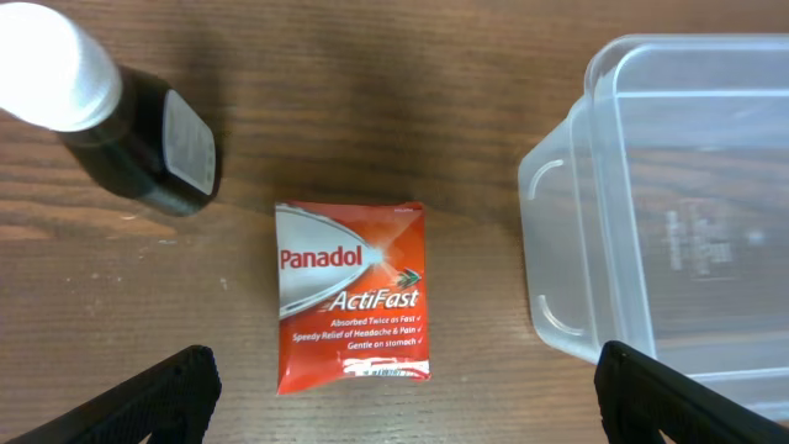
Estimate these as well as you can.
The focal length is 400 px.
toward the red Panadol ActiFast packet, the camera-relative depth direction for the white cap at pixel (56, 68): farther
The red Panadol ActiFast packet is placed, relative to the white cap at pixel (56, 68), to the right in this shot.
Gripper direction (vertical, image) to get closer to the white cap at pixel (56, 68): up.
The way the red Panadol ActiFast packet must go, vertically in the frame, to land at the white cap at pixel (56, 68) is up.
